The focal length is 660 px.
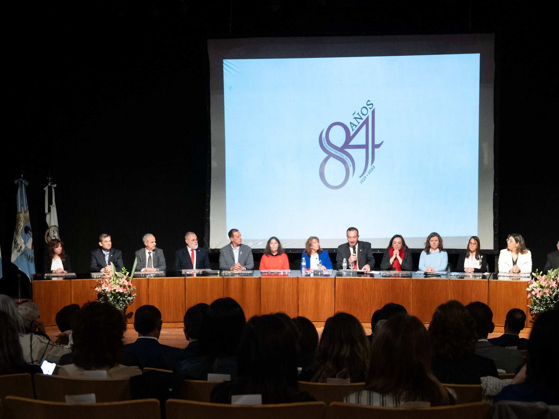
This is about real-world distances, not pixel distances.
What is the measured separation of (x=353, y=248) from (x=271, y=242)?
1.05 metres

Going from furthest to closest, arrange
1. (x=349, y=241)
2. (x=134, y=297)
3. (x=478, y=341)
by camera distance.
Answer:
(x=349, y=241), (x=134, y=297), (x=478, y=341)

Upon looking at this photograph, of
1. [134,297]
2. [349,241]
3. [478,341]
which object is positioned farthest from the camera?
[349,241]

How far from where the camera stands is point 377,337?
2.29m

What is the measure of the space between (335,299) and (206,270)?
1.59 m

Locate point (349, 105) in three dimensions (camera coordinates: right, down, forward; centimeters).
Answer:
(94, -141, 893)

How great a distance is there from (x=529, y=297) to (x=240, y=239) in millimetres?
3460

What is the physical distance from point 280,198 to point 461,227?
248 centimetres

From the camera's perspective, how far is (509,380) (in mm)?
2615

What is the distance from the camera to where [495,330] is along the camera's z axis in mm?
7319

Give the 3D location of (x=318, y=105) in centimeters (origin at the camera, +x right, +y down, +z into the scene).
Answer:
(53, -142, 900)

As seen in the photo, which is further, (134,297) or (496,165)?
(496,165)

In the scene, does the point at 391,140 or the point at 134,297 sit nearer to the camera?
the point at 134,297

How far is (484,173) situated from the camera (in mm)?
8784

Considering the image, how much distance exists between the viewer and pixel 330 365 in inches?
112

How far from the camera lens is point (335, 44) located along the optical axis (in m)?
8.92

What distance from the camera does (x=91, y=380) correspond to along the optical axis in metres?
2.58

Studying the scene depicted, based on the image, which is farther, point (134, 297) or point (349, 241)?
point (349, 241)

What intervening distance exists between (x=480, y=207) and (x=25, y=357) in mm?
6607

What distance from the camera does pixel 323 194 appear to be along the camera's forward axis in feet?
29.9

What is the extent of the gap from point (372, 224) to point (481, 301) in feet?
7.22

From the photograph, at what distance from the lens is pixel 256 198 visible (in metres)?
9.22

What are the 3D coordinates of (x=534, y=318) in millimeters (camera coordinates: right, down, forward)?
(2620, 1124, 6777)
